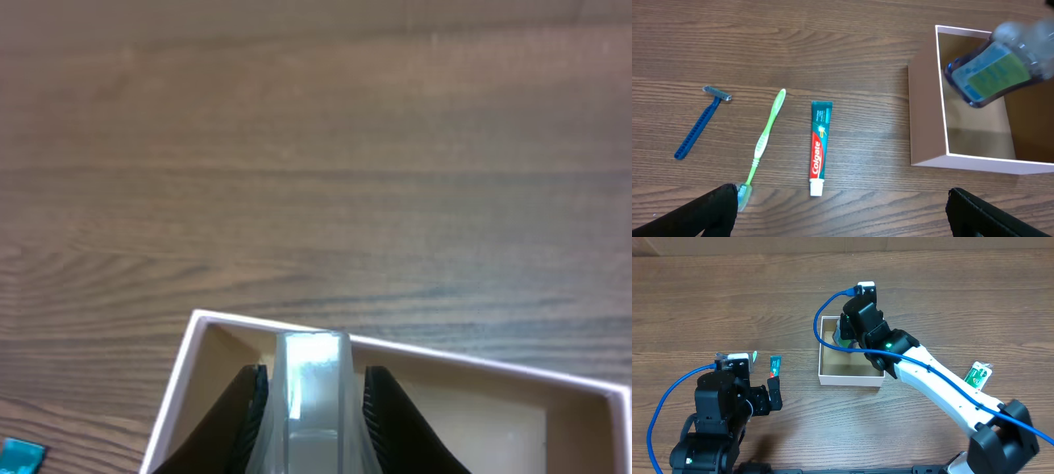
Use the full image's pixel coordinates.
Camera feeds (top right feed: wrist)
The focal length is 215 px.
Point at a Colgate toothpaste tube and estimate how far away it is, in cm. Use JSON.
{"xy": [818, 147], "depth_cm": 31.3}
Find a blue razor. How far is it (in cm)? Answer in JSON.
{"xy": [701, 121], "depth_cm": 32.0}
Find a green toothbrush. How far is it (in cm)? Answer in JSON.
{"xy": [764, 142], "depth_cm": 31.8}
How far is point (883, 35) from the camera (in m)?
0.41
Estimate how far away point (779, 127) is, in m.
0.33
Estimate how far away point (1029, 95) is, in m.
0.34
